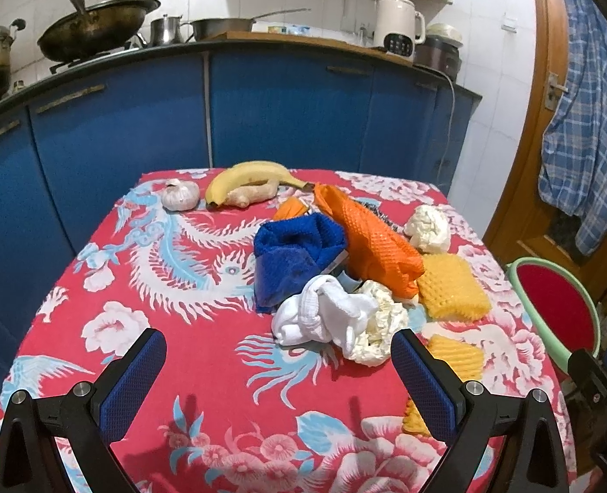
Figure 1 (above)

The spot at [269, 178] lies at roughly 15.6 inches from the camera.
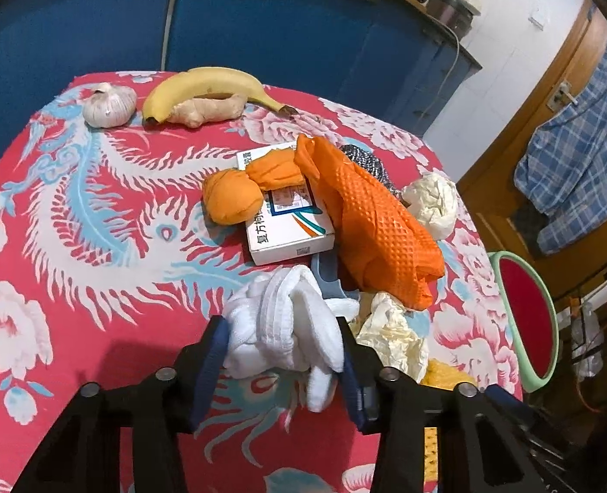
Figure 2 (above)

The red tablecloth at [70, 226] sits 5.0 inches from the camera.
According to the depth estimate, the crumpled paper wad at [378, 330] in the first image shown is 6.6 inches from the camera.
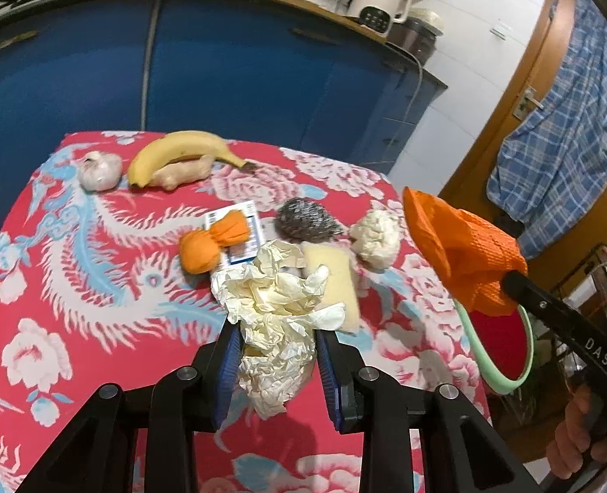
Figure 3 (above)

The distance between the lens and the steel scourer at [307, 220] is 10.3 inches.
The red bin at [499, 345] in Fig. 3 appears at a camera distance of 16.9 inches.
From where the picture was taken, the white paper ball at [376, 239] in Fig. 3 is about 11.2 inches away.
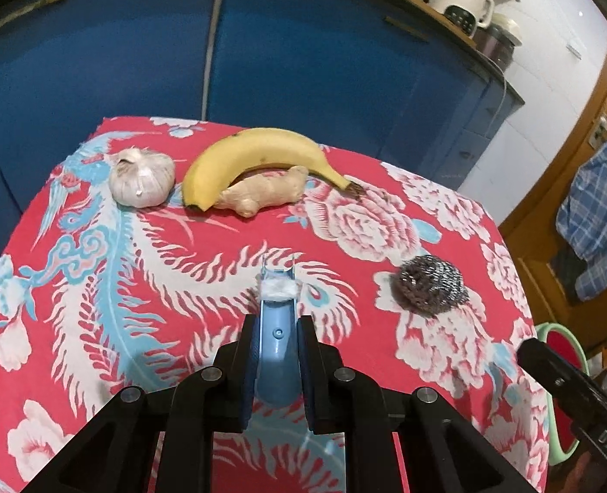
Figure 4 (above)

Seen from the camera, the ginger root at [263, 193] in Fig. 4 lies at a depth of 7.8 inches.
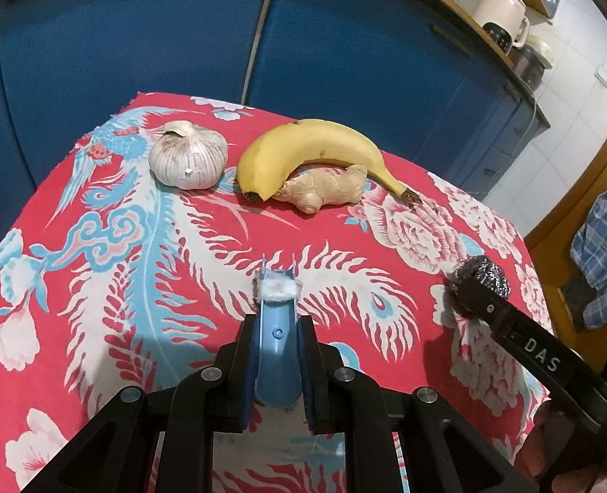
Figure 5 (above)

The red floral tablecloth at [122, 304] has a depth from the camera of 4.3 inches.
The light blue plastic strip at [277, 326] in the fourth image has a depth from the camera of 4.7 inches.
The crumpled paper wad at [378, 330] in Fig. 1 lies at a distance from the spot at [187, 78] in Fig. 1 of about 21.4 inches.
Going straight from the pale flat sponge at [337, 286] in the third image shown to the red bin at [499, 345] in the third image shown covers 18.6 inches.
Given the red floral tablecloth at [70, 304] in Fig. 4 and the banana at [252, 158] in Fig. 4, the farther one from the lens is the banana.
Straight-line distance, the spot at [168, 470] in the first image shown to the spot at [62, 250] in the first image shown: 23.3 inches.
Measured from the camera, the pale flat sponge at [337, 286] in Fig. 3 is 9.3 inches away.
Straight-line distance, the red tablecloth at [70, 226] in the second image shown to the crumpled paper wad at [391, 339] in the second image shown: 8.2 inches.
